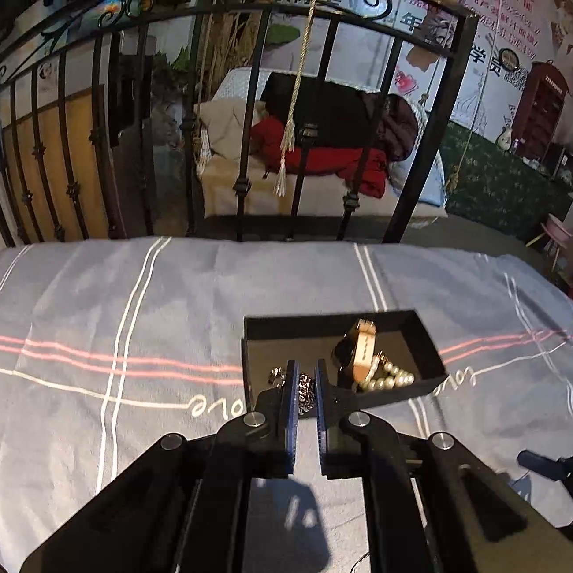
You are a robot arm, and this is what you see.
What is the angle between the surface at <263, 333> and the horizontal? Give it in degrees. 83
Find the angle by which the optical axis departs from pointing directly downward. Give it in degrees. 45
